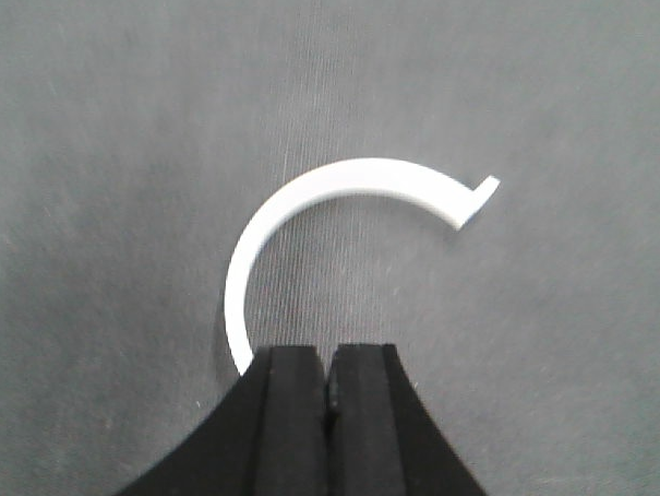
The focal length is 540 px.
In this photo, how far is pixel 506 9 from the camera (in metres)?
0.406

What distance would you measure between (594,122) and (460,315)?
179 mm

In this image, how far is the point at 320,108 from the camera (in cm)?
35.3

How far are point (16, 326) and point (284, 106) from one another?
0.201 m

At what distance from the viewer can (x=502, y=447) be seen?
0.303 meters

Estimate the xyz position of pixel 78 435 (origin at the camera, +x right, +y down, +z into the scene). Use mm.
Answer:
(-127, 94, 275)

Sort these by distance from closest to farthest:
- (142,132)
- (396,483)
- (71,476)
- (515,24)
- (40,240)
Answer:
(396,483)
(71,476)
(40,240)
(142,132)
(515,24)

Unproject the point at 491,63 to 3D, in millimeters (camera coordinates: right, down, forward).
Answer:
(115, -132, 387)

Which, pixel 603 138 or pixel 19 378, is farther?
pixel 603 138

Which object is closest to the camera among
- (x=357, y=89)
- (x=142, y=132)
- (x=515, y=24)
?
(x=142, y=132)

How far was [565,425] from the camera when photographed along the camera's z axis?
1.024 feet

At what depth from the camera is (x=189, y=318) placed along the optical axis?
0.299 metres

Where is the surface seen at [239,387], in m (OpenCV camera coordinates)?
(-0.016, 0.024, 0.096)

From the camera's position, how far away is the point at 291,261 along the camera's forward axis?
31.9cm

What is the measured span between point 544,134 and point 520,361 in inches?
6.19

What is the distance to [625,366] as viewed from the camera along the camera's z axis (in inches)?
12.95

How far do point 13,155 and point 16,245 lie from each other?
0.187 feet

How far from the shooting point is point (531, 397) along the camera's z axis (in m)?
0.314

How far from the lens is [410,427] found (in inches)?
3.41

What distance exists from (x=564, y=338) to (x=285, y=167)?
19.7 cm

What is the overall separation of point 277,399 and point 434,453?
1.07 inches
